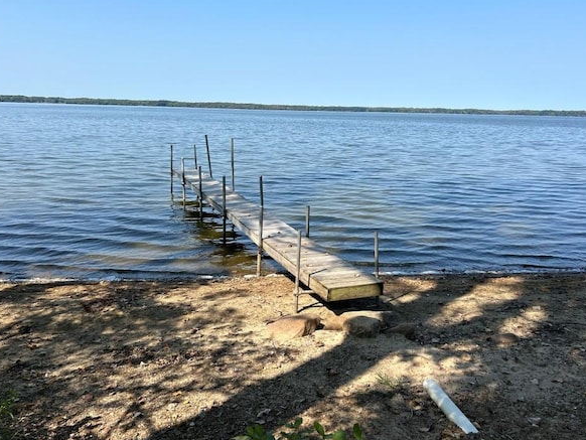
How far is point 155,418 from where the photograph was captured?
5587 millimetres

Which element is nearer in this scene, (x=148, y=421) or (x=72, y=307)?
(x=148, y=421)

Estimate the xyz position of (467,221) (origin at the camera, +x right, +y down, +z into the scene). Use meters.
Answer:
(6.50, 0.04, 19.05)

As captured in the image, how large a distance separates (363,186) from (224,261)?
46.9 ft

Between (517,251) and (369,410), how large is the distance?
1133cm

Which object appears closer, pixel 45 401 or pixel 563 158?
pixel 45 401

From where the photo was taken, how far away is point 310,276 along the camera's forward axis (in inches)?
363

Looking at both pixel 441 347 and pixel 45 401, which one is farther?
pixel 441 347

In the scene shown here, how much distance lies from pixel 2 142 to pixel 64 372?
4604 cm

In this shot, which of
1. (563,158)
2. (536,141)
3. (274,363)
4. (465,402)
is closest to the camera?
(465,402)

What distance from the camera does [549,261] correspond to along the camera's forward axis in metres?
14.4

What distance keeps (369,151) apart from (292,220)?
31773 mm

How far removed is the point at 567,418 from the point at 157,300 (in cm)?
699

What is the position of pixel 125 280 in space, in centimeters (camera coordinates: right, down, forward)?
(-387, 139, 1180)

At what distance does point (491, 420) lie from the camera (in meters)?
5.46

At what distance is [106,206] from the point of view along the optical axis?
20.5m

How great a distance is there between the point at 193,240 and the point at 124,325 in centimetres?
810

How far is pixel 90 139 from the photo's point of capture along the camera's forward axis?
5394 centimetres

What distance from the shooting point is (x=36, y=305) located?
9.24 meters

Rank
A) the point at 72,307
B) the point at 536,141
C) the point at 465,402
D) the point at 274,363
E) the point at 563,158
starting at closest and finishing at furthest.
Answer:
1. the point at 465,402
2. the point at 274,363
3. the point at 72,307
4. the point at 563,158
5. the point at 536,141

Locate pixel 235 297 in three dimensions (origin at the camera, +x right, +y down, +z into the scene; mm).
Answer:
(-1126, 1509, 9951)

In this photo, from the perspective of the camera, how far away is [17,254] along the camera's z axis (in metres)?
14.2

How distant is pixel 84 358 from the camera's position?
7.10 meters
